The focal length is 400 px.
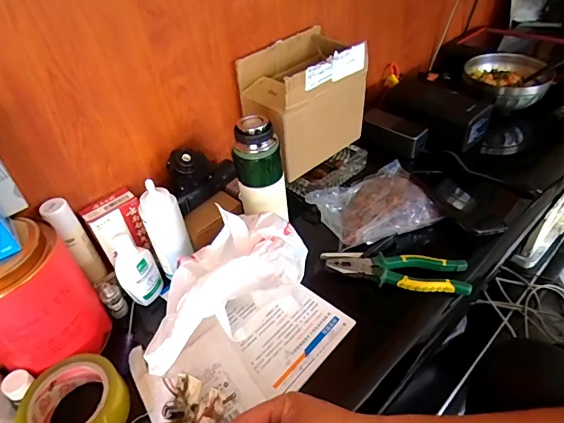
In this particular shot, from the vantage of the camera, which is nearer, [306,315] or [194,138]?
[306,315]

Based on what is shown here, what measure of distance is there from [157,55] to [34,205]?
0.248 m

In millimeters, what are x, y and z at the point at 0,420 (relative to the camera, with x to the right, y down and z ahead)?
(-300, 223, 427)

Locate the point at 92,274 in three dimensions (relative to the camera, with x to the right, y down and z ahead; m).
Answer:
(-0.264, 0.088, 0.560)

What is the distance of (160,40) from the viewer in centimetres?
53.1

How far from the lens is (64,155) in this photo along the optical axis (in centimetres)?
50.6

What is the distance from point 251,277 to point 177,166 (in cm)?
21.7

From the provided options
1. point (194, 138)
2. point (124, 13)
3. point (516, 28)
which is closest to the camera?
point (124, 13)

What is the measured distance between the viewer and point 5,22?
41.1cm

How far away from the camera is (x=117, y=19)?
484 mm

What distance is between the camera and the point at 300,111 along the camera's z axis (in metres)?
0.608

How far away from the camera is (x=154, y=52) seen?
0.532m

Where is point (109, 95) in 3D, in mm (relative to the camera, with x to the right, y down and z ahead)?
(-220, -149, 511)

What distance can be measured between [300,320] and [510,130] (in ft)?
2.163

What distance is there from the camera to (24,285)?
1.381 feet

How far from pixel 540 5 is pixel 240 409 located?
1.220 meters

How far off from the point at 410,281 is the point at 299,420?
0.921 feet

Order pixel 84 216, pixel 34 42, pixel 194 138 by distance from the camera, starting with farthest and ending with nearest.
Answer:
pixel 194 138 → pixel 84 216 → pixel 34 42

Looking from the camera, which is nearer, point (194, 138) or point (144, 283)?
point (144, 283)

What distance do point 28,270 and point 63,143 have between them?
0.541 feet

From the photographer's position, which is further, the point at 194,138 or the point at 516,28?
the point at 516,28

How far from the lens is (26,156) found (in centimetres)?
47.5

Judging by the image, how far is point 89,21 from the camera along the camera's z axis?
0.461m
